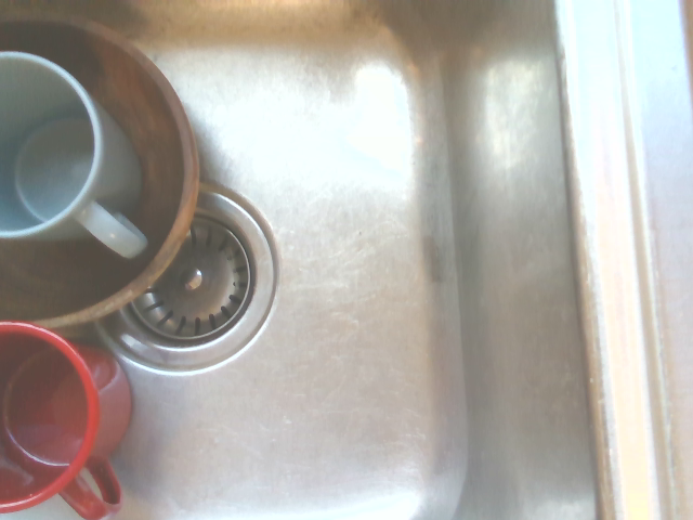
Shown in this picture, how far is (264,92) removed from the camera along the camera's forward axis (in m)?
0.42

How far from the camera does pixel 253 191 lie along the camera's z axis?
414mm

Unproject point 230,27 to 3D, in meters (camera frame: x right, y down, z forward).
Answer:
(-0.075, -0.143, 0.419)

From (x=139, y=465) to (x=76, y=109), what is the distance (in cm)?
21.4

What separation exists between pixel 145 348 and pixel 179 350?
0.02 metres

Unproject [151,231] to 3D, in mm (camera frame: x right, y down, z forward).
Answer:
(-112, -13, 376)

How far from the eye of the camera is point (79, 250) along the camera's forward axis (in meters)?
0.39

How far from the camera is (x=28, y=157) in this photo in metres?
0.40

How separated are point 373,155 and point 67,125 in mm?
185

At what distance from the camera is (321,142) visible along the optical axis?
1.365 feet

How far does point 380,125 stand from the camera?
1.368 feet

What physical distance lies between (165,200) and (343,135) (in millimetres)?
118

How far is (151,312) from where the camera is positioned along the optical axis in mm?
409

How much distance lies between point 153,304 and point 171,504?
120 mm

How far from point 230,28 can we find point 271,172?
0.313 feet

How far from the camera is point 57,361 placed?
380mm

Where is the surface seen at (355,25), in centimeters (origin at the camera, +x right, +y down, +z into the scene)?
(0.5, -14.4, 41.7)

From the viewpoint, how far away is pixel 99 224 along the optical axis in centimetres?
32.5
